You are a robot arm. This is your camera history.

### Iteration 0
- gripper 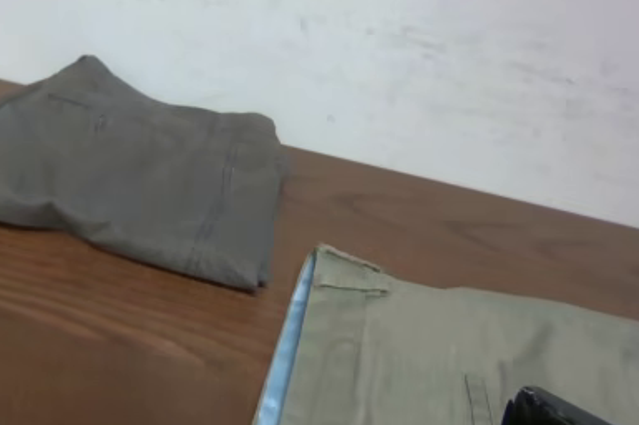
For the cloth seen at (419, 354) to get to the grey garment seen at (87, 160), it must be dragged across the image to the left.
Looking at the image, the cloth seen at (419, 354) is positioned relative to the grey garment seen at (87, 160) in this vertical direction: down.

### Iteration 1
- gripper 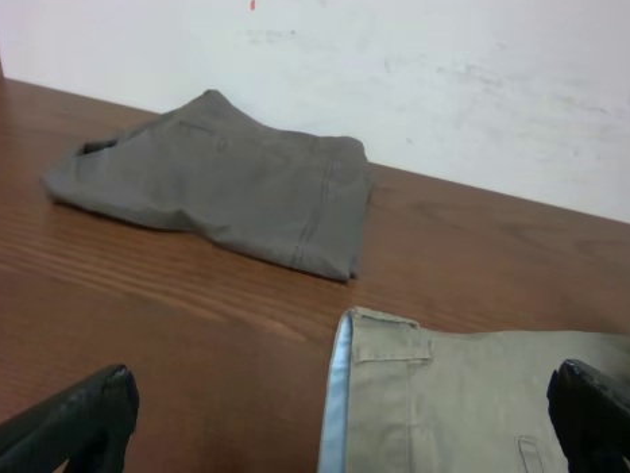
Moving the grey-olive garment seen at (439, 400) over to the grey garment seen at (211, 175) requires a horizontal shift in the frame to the left.
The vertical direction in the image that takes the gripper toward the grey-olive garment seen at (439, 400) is down.

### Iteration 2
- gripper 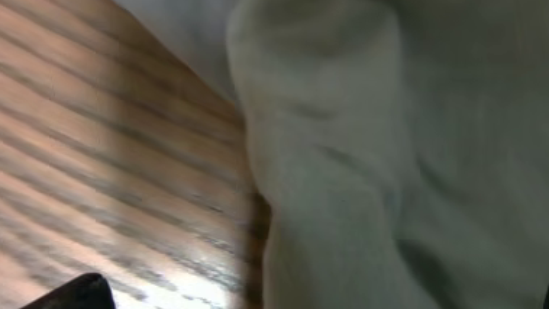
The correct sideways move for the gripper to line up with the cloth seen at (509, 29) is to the right.
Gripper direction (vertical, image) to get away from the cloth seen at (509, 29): down.
